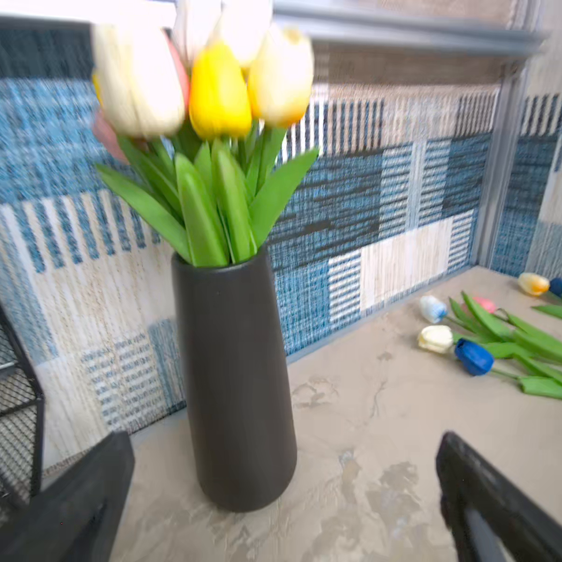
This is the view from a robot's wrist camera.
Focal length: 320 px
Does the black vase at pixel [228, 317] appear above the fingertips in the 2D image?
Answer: Yes.
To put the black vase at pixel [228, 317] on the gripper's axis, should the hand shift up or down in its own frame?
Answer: Shift down.
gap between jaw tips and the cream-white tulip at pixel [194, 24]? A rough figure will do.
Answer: Roughly 21 cm.
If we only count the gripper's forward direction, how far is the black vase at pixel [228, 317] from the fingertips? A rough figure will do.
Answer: Roughly 11 cm.
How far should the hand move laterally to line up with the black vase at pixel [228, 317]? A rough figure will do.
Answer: 3 cm left, roughly.
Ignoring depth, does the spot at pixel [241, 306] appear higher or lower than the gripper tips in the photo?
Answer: The spot at pixel [241, 306] is higher in the photo.
